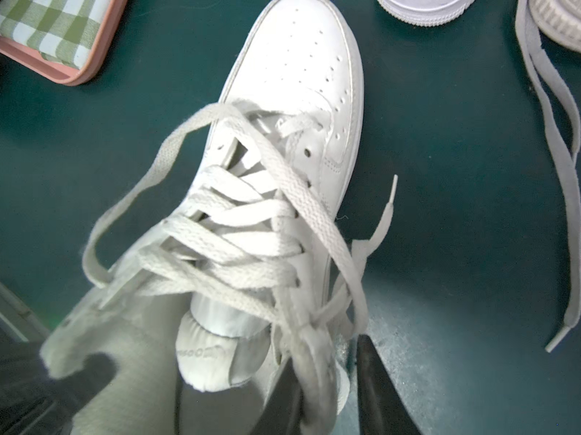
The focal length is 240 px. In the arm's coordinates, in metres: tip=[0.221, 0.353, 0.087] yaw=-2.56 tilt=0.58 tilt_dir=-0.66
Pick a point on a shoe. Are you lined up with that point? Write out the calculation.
Shoe: at (239, 252)
Going straight down, the gripper lands at: (327, 354)
Error right in the picture: about -0.035 m
Error up in the picture: about 0.035 m
Picture right, in the arm's axes = (cos(yaw), sin(yaw)) = (cos(-2.56), sin(-2.56)) = (-0.836, -0.549)
Picture up, in the arm's axes = (-sin(yaw), cos(yaw)) = (0.549, -0.836)
Move = error right * picture right + error up * picture up = -0.035 * (-0.836, -0.549) + 0.035 * (0.549, -0.836) = (0.048, -0.010) m
Goal = tip + move = (0.221, 0.353) + (0.048, -0.010) = (0.269, 0.343) m
Length of the move = sqrt(0.048^2 + (-0.010)^2) = 0.049 m
Lined up (within 0.02 m)? 0.049 >= 0.02, so no
